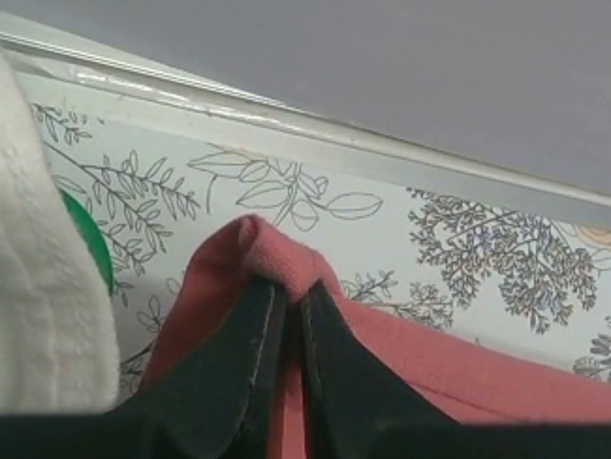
the spot at pixel (352, 405) distance to camera (cm)	8.3
the spot at pixel (264, 318) depth value (cm)	11.7
sensor-to-spot at pixel (596, 119) distance (cm)	25.2
